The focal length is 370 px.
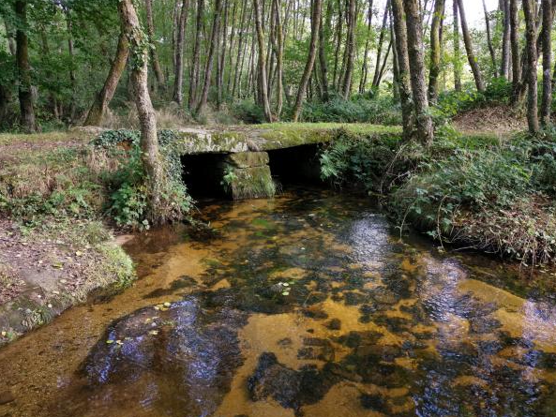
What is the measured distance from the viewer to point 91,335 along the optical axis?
3.62 metres

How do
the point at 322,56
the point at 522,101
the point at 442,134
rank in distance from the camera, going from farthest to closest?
the point at 322,56 > the point at 522,101 > the point at 442,134

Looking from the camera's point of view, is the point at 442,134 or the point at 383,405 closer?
the point at 383,405

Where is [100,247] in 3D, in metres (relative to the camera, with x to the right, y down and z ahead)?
(-2.40, 0.53, 5.10)

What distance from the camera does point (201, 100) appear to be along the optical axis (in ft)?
49.2

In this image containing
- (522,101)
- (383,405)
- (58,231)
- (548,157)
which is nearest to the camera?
(383,405)

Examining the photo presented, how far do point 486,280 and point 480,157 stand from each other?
2.82 m

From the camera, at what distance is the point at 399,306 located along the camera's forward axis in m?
4.24

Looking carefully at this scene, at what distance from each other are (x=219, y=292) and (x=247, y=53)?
114 feet

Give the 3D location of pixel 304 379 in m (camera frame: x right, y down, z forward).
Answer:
(0.22, 1.42, 3.11)

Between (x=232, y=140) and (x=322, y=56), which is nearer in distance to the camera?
(x=232, y=140)

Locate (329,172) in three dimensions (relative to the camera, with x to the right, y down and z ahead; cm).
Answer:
(131, -90, 944)

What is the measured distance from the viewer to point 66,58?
40.7ft

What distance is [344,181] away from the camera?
10208 mm

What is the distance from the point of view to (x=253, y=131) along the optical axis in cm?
988

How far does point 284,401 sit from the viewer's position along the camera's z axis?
2872 mm

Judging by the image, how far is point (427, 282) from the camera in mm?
4850

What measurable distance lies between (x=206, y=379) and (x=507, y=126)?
10327mm

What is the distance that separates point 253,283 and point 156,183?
107 inches

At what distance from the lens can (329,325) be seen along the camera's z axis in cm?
391

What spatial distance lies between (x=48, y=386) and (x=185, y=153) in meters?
5.56

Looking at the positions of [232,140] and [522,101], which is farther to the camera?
[522,101]

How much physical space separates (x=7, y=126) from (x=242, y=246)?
10.6 m
